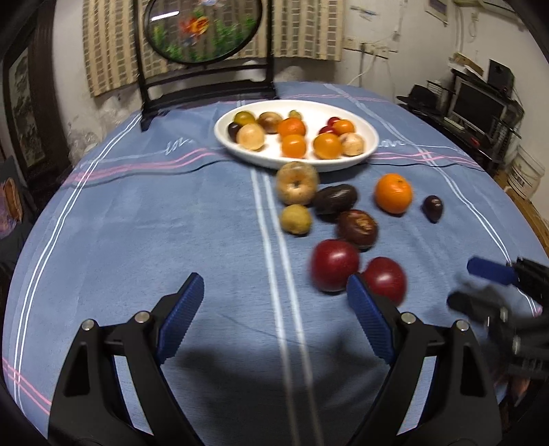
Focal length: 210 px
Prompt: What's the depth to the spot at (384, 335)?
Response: 65 millimetres

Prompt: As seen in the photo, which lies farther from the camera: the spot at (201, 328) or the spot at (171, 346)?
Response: the spot at (201, 328)

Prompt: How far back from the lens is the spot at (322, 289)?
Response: 146 millimetres

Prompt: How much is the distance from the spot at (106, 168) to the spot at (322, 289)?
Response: 378 millimetres

